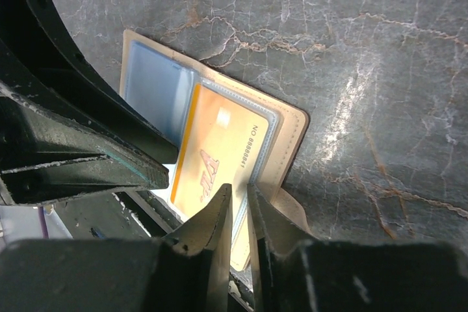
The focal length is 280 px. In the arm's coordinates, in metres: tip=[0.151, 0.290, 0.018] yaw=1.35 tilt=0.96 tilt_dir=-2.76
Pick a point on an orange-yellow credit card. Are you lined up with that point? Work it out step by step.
Orange-yellow credit card: at (225, 130)
Where the gripper would land if lowered vertically: (252, 185)
Gap right in the image ≈ -0.014 m
Gap up in the image ≈ 0.031 m
Image right, in the arm's axes = (cos(yaw), sin(yaw)) = (cos(1.35), sin(1.35)) = (0.219, 0.976)
Image up, in the arm's axes = (-sin(yaw), cos(yaw)) = (-0.976, 0.219)
Move = gap right · image right + gap up · image up = -0.014 · (0.219, 0.976) + 0.031 · (-0.976, 0.219) = (-0.033, -0.007) m
New position = tip + move = (0.151, 0.290) + (-0.033, -0.007) = (0.118, 0.283) m
Length of the move = √((-0.033)² + (-0.007)²) = 0.034 m
Lined up (within 0.02 m)? 0.034 ≥ 0.02, so no
